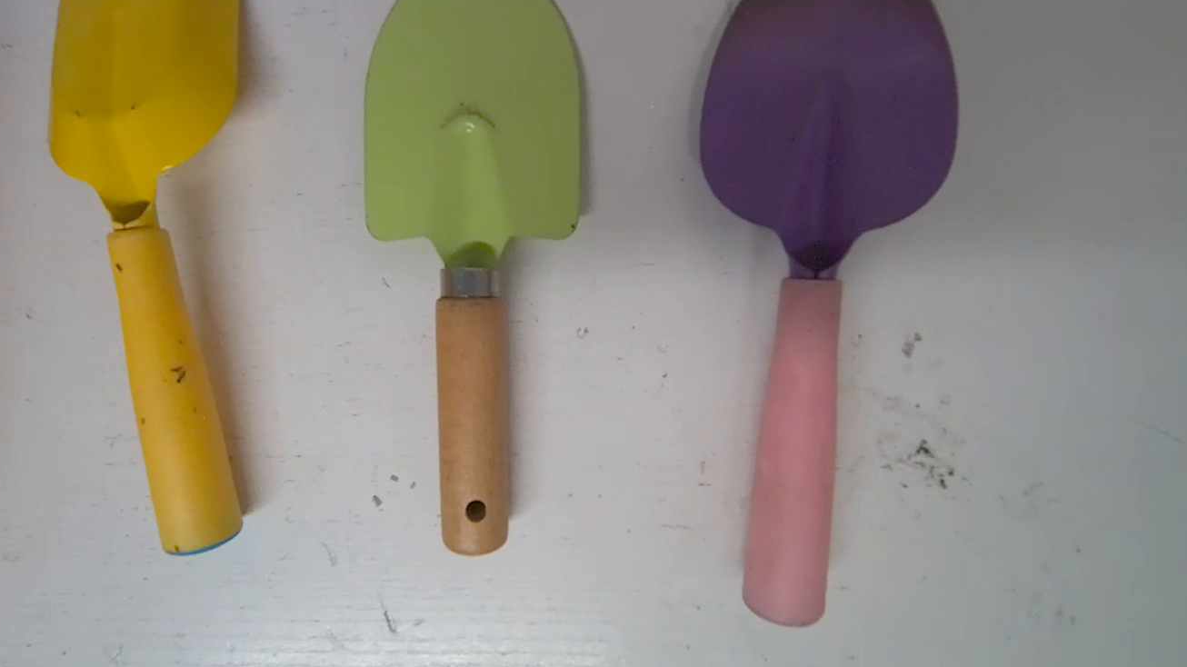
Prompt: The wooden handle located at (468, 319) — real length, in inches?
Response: Approximately 3.1 inches

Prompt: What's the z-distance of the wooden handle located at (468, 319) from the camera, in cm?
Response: Approximately 19.2 centimeters

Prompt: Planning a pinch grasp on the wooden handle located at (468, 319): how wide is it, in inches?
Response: Approximately 0.9 inches

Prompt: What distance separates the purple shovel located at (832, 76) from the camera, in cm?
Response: Approximately 18.3 centimeters

